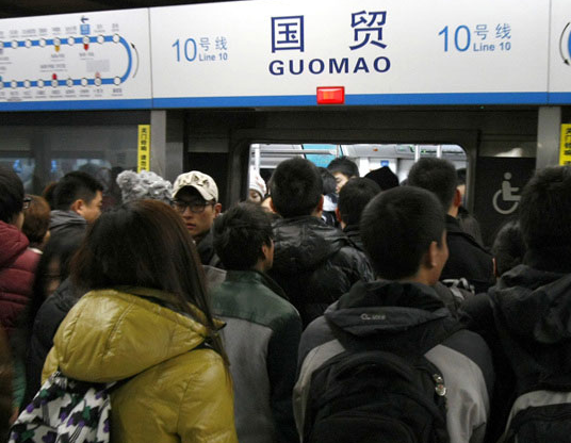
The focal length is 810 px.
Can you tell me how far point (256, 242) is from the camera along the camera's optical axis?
83.1 inches

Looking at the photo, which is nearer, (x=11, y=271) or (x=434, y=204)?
(x=434, y=204)

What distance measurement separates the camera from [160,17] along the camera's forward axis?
376 centimetres

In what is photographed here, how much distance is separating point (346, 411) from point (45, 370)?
65 centimetres

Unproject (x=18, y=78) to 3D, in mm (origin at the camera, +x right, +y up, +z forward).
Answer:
(-1352, 726, 4101)

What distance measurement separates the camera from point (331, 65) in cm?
346

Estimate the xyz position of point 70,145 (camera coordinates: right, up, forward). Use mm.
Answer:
(-1094, 388, 4120)

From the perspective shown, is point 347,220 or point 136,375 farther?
point 347,220

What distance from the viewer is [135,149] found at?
3.94m

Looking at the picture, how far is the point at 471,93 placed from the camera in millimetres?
3229

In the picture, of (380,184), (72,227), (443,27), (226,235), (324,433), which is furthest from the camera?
(380,184)

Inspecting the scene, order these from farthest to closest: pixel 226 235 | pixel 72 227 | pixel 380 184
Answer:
pixel 380 184 → pixel 72 227 → pixel 226 235

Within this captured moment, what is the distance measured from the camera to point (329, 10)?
3.43m

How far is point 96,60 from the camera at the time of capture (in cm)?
390

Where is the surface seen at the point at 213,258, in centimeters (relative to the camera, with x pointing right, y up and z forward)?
(-24, -12, 272)

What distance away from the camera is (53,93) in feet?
13.2

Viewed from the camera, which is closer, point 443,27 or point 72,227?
point 72,227

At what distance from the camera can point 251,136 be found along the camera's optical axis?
3989 millimetres

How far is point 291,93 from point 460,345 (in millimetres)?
2236

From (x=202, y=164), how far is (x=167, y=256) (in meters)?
2.57

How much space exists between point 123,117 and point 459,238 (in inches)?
78.5

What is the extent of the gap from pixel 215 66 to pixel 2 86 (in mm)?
1237

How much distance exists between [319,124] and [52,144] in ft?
4.60
